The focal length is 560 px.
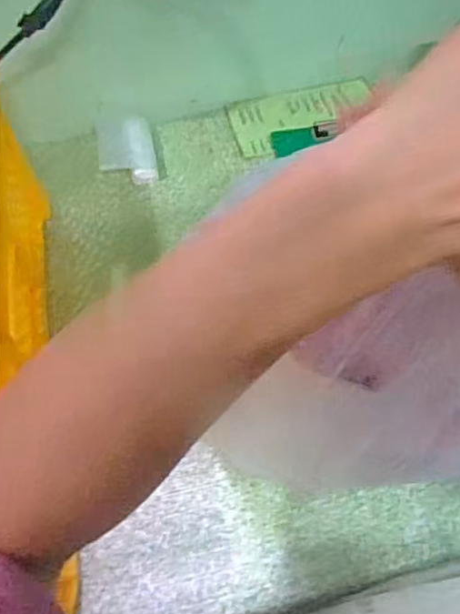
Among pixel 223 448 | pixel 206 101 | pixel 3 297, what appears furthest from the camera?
pixel 206 101

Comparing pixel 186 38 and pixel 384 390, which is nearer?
pixel 384 390

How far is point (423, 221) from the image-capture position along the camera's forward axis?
0.163m

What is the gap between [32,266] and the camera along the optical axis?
0.530m

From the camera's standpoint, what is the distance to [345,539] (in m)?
0.441

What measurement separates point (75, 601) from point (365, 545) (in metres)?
0.215

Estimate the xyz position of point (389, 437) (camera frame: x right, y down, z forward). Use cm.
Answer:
(13.3, 10.8, 47.5)

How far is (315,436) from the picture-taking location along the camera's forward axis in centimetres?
47.9

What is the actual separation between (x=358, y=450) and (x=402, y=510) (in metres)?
0.055

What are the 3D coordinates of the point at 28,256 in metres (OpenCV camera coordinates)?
(-0.188, -0.048, 0.524)

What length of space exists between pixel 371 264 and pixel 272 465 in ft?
1.100

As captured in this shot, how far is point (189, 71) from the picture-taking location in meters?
0.706

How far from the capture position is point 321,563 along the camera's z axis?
17.08 inches

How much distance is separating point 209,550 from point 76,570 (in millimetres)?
98

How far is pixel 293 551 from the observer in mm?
439

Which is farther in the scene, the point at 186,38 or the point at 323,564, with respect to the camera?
the point at 186,38

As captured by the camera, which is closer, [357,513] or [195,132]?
[357,513]

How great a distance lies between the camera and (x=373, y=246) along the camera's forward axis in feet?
0.559

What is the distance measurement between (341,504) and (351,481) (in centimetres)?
2.3

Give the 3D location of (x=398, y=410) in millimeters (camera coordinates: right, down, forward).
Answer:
(142, 86, 479)

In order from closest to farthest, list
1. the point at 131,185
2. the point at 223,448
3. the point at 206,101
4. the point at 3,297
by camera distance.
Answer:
the point at 3,297 → the point at 223,448 → the point at 131,185 → the point at 206,101

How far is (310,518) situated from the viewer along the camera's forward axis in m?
0.450

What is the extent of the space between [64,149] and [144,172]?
123 millimetres
